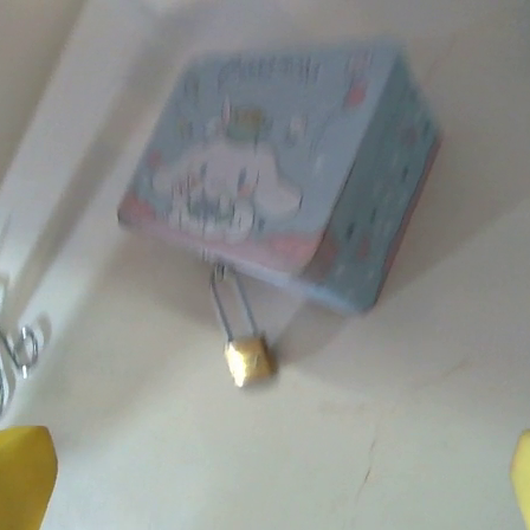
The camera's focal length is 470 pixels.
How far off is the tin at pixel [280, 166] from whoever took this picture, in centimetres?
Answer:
About 23.8 centimetres.
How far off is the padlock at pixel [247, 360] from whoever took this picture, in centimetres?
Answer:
About 28.3 centimetres.
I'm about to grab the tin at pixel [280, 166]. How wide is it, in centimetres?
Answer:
About 12.5 centimetres.
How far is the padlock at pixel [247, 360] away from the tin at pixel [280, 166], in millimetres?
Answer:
About 118 millimetres.
